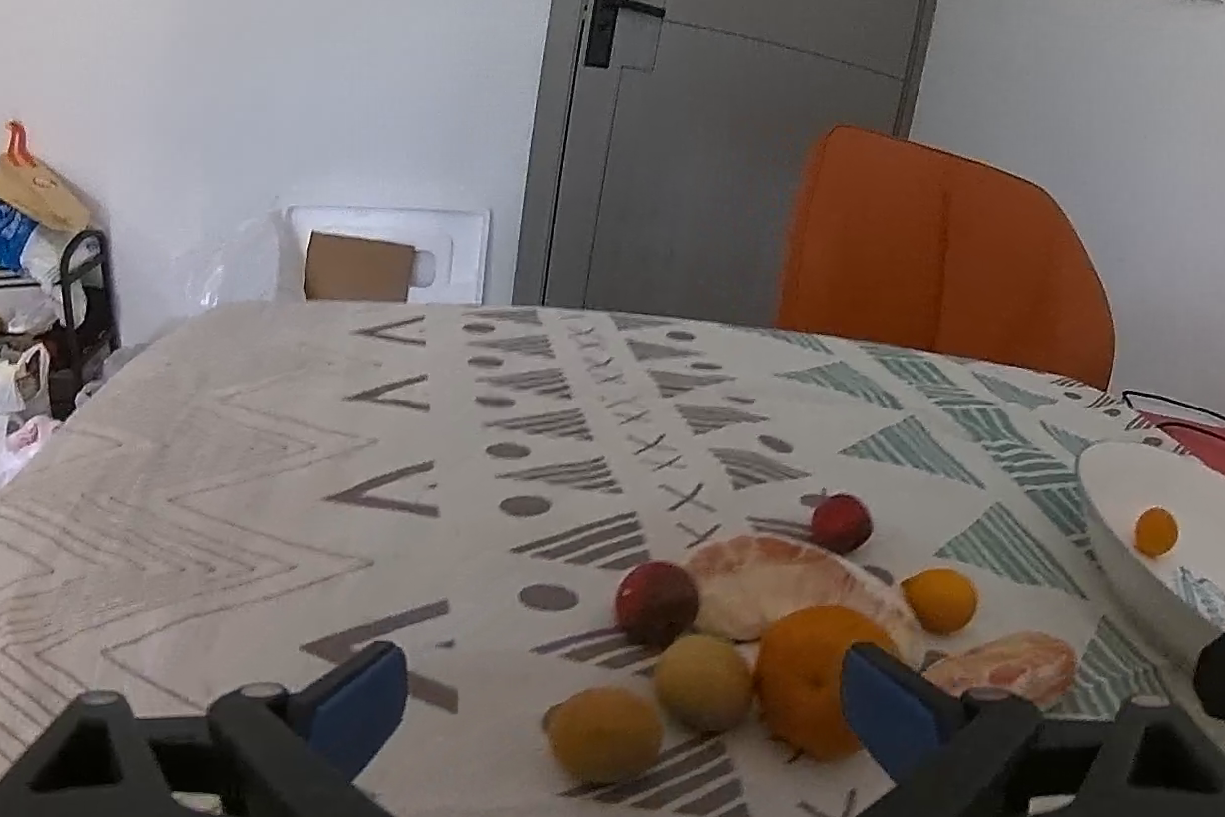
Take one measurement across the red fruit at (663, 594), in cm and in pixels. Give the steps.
Physical size ≈ 2.5 cm
Edges: (626, 632), (686, 572)
Size in the image = √((686 - 626)² + (632 - 572)²) = 85 px
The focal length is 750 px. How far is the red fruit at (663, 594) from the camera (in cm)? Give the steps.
Depth = focal length · physical size / size in the image = 750 · 2.5 / 85 = 22.1 cm
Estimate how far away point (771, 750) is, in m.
0.193
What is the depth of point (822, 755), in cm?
18.9
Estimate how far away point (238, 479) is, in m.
0.257
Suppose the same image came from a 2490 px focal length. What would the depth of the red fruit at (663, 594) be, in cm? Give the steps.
Depth = focal length · physical size / size in the image = 2490 · 2.5 / 85 = 73.2 cm
